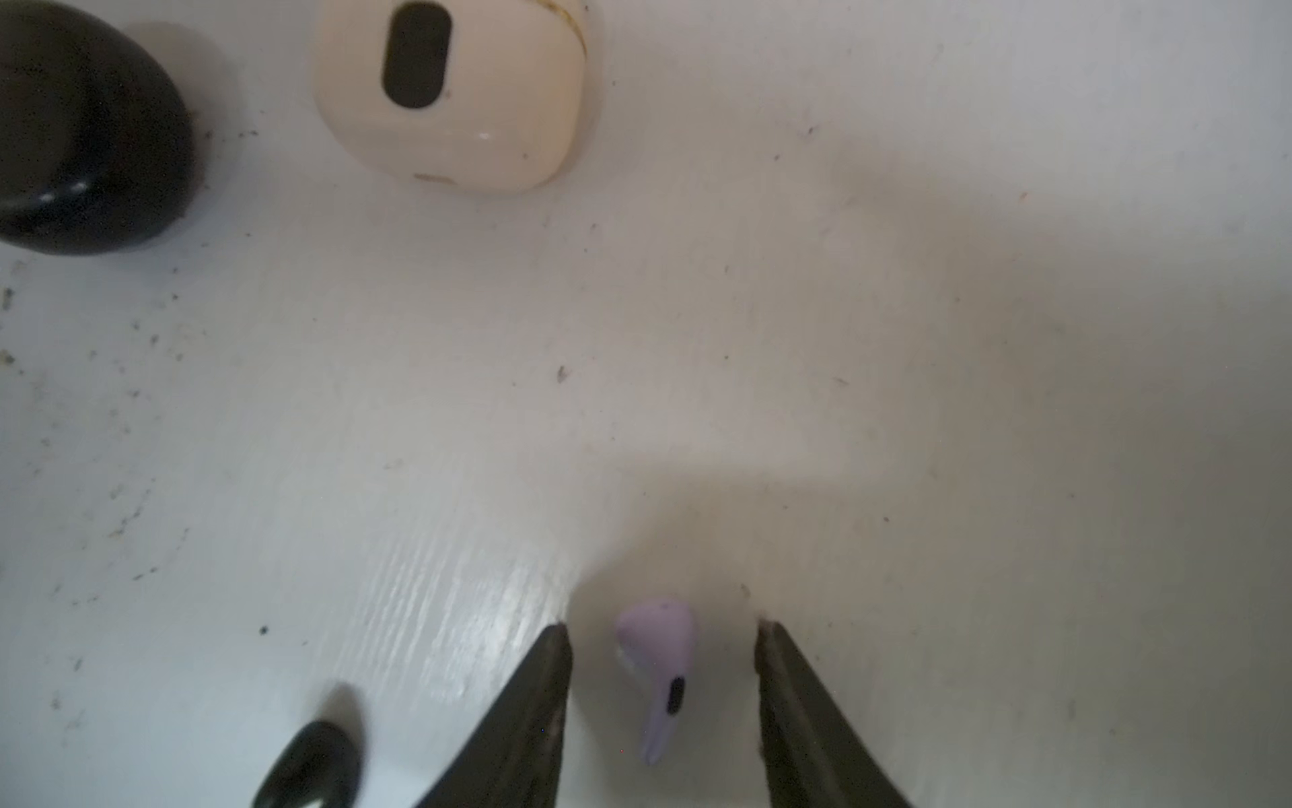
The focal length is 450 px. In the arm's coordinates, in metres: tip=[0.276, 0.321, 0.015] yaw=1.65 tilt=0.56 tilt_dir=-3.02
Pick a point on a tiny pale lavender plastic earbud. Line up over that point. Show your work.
Tiny pale lavender plastic earbud: pixel (657, 627)
Spot straight below the gripper: (656, 649)
Offset right in the image ≈ 0.000 m
Offset up in the image ≈ 0.005 m
Image right, in the arm's axes = (cos(yaw), sin(yaw)) = (cos(1.65), sin(1.65)) = (-0.079, 0.997)
Image up, in the arm's axes = (-sin(yaw), cos(yaw)) = (-0.997, -0.079)
Move = offset right · image right + offset up · image up = 0.000 · (-0.079, 0.997) + 0.005 · (-0.997, -0.079) = (-0.005, 0.000) m
New position = tip + move = (0.276, 0.321) + (-0.005, 0.000) = (0.271, 0.321) m
Distance to move = √((-0.005)² + 0.000²) = 0.005 m
Lined up to begin with (within 0.02 m)? 0.005 < 0.02, so yes
